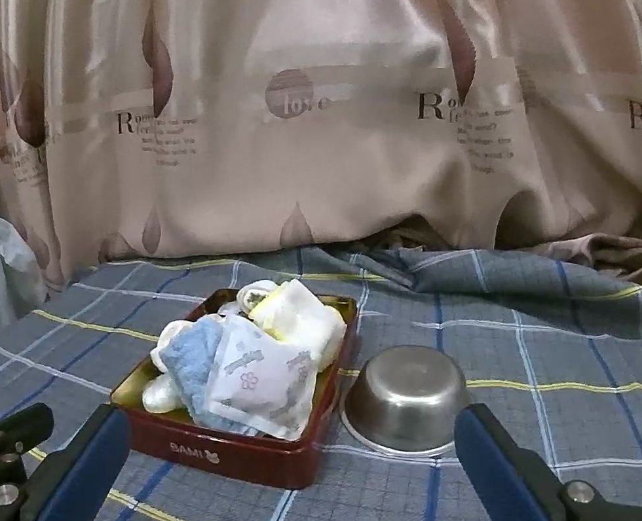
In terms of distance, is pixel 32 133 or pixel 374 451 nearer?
pixel 374 451

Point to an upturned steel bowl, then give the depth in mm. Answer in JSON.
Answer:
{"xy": [403, 397], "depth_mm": 306}

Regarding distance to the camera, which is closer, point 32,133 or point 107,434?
point 107,434

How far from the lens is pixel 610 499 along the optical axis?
8.24 inches

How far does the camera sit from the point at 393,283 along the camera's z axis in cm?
56.0

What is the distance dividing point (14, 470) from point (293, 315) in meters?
0.288

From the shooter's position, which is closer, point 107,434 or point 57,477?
point 57,477

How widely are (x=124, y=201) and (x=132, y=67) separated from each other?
0.863 feet

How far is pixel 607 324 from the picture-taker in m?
0.434

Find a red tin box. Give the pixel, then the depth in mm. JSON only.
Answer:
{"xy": [223, 450], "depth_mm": 262}

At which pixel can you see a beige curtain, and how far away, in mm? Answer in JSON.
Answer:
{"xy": [295, 78], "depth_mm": 570}

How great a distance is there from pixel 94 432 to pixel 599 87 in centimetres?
63.1

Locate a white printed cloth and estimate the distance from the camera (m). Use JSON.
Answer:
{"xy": [259, 382], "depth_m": 0.292}

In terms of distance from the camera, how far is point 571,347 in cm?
41.4

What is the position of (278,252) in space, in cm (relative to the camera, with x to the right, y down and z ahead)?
(-6.8, -1.2, 63.5)

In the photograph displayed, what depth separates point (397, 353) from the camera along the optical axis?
359 millimetres

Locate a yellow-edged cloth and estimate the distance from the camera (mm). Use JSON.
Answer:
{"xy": [295, 309], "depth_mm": 374}

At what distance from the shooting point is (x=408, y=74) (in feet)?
1.747

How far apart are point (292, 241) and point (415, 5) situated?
1.343 feet

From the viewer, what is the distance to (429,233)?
0.578m

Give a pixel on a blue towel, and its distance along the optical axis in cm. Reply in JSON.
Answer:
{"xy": [190, 365], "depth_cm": 30.3}

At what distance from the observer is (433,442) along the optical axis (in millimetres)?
295

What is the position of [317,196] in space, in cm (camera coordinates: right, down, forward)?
(-0.5, -9.6, 60.0)
